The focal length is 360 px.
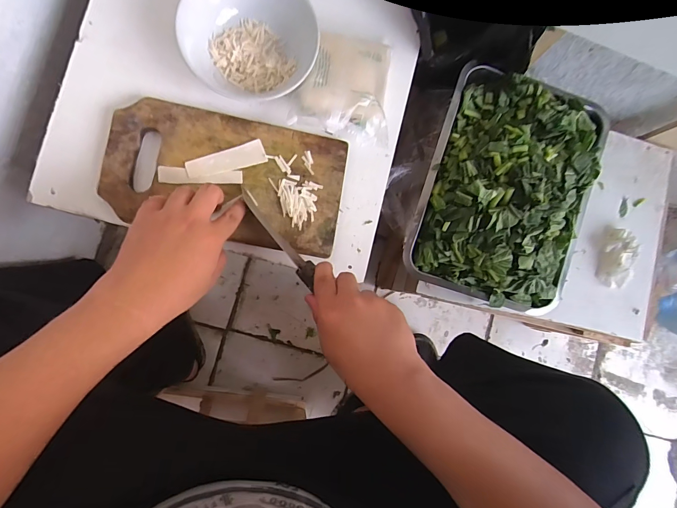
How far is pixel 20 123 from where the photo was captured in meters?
0.45

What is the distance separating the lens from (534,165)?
497mm

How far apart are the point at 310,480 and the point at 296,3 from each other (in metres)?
0.65

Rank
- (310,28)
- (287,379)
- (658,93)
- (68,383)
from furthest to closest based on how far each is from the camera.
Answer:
(287,379) > (658,93) > (310,28) > (68,383)

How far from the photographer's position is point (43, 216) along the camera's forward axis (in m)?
0.53

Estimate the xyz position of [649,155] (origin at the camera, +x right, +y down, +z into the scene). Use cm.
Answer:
(54.4, -17.2, 62.3)

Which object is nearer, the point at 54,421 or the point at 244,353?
the point at 54,421

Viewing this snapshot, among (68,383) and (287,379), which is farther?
(287,379)

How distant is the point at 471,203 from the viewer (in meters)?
0.50

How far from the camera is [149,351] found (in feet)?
1.98

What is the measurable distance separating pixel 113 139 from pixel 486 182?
0.48 metres

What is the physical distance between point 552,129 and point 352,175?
0.990 feet

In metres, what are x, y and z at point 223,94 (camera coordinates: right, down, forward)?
(-0.145, -0.200, 0.447)

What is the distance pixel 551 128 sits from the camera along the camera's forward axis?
51.4cm

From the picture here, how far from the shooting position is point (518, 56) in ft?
1.69

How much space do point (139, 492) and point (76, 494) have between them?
8.1 centimetres

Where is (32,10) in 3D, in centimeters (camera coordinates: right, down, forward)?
(-37.1, -29.4, 43.1)

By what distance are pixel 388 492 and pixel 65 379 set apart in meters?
0.41

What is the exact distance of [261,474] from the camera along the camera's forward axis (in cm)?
56.7

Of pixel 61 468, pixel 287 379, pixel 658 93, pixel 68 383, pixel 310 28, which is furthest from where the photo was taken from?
pixel 287 379

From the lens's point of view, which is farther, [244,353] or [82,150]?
[244,353]

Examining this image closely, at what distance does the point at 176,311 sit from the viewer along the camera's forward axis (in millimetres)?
331

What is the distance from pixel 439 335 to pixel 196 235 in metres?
0.65
